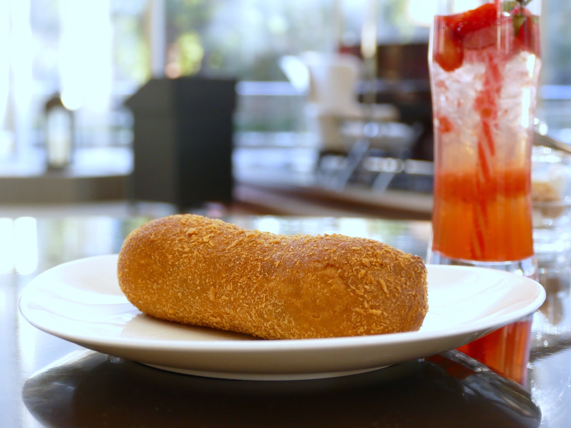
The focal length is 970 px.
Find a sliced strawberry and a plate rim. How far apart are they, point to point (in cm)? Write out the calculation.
Sliced strawberry: pixel (473, 20), depth ~ 58.1 cm
Plate rim: pixel (286, 342), depth ~ 36.9 cm
Gap in the image plane ~ 20.0 cm
Depth gap = 58.1 - 36.9 = 21.2 cm
Total distance = sqrt(gap in the image plane**2 + depth gap**2) = sqrt(20.0**2 + 21.2**2) = 29.1 cm
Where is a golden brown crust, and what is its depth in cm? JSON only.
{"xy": [271, 281], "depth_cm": 43.3}
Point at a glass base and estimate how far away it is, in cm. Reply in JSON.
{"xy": [505, 266], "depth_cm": 58.6}
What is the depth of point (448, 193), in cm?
60.4
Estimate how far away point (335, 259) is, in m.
0.42
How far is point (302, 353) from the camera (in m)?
0.37
